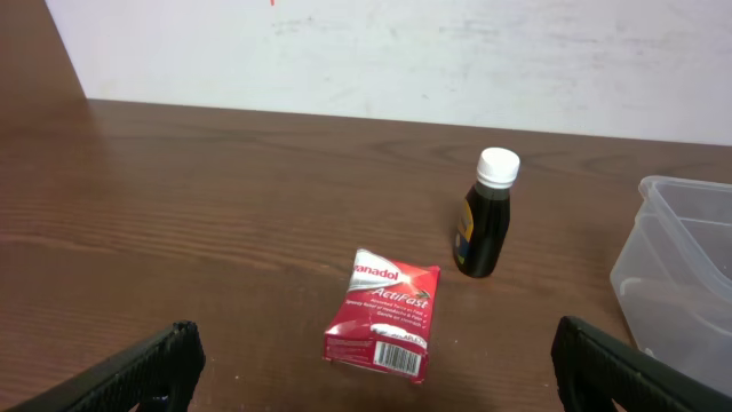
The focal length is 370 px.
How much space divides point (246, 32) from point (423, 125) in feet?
0.96

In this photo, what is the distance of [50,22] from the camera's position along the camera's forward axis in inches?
21.63

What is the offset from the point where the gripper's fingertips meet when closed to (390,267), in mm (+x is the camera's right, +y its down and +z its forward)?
(18, 12, 188)

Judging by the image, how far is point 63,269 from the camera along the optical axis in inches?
12.63

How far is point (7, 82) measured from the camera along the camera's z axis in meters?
0.51

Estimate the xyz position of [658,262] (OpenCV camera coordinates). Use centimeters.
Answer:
(20.5, 3.9, 25.9)

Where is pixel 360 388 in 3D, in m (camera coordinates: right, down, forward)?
(-0.005, 0.121, 0.247)

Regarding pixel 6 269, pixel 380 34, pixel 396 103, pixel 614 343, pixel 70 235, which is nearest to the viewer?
pixel 614 343

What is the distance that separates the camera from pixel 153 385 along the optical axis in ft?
0.25

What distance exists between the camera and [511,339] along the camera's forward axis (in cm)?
28.1

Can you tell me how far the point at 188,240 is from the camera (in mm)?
357

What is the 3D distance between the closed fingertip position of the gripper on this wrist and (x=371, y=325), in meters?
0.16

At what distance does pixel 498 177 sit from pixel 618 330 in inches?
6.22

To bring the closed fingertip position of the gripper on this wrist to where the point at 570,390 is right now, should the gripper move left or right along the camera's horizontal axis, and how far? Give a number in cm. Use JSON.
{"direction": "right", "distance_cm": 4.9}

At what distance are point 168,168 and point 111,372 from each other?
1.482 feet

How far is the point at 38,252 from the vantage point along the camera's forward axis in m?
0.34

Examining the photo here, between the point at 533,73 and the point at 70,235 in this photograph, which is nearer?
the point at 70,235

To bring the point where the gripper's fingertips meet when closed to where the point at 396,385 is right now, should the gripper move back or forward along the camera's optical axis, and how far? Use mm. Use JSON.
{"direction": "forward", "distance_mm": 154}

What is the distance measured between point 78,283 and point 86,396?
0.32 metres

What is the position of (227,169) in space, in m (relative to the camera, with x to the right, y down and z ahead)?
(-0.177, -0.046, 0.464)

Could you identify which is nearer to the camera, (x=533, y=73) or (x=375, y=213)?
(x=375, y=213)

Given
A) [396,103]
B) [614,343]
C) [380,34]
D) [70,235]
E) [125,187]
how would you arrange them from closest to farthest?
[614,343], [70,235], [125,187], [380,34], [396,103]

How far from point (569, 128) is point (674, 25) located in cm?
17.0

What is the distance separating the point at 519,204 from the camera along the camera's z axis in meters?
0.42

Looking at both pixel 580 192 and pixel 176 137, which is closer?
pixel 580 192

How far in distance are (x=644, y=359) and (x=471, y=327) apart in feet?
0.76

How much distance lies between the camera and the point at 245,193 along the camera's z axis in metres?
0.42
